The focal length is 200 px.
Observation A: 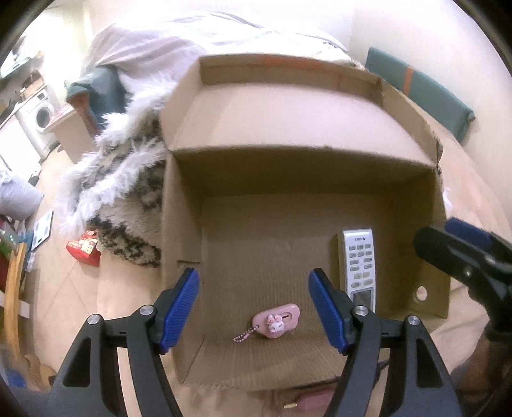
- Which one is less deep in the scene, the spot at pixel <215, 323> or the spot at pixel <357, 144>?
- the spot at pixel <357, 144>
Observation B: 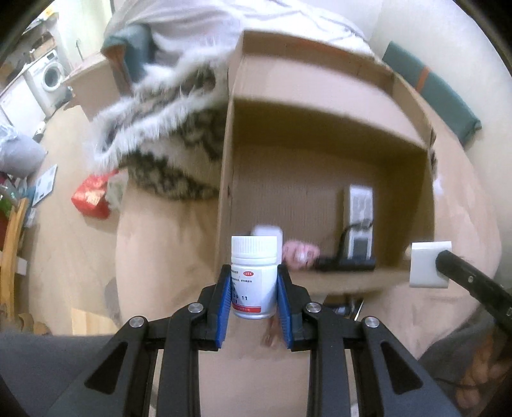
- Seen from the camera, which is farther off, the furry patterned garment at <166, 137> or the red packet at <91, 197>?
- the red packet
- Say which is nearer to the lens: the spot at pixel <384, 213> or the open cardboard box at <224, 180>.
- the open cardboard box at <224, 180>
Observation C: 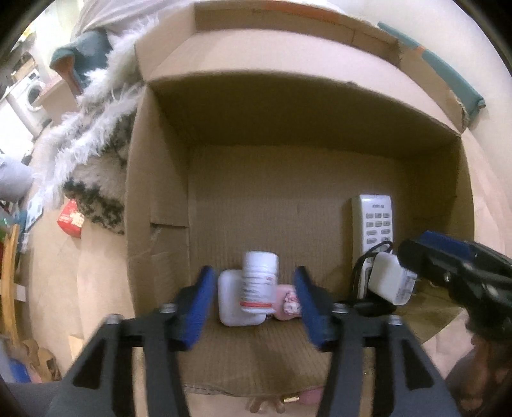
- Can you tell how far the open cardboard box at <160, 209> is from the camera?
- approx. 11.7cm
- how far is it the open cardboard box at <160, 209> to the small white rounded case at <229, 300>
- approx. 9.5cm
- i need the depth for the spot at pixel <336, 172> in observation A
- approx. 17.9cm
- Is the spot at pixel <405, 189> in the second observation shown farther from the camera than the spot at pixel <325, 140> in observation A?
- yep
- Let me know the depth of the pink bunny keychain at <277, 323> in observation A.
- approx. 18.8cm
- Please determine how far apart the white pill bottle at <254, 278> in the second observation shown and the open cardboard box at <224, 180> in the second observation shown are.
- approx. 9.7cm
